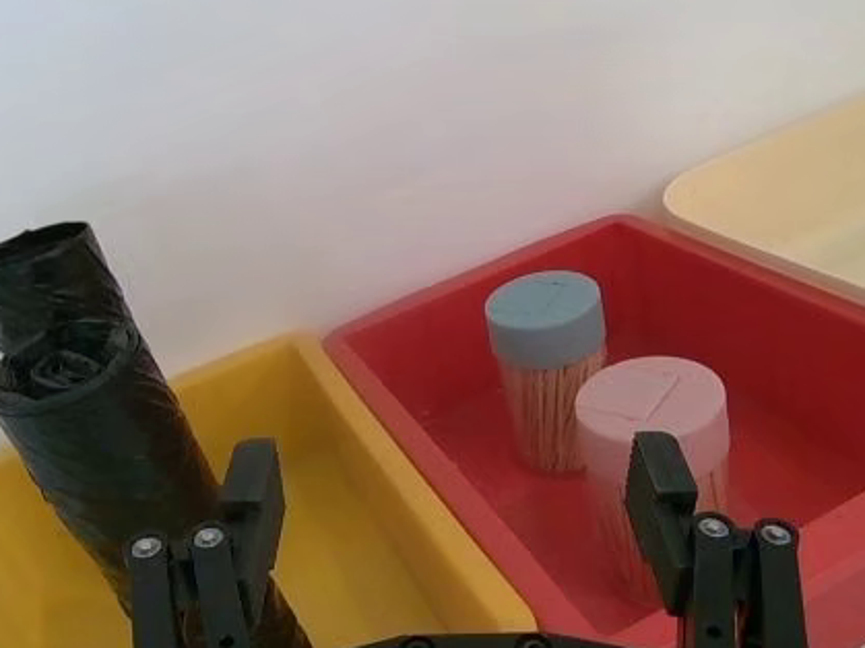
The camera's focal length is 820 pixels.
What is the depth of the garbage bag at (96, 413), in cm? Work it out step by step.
Real size ~ 4.0 cm
Endpoints: (19, 453), (164, 379)
Size in the image = sqrt((164 - 19)**2 + (453 - 379)**2) = 163 px
Depth = focal length * real size / size in the image = 820 * 4.0 / 163 = 20.1 cm
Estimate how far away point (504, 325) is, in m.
0.352
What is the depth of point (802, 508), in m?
0.335
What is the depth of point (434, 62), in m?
0.389
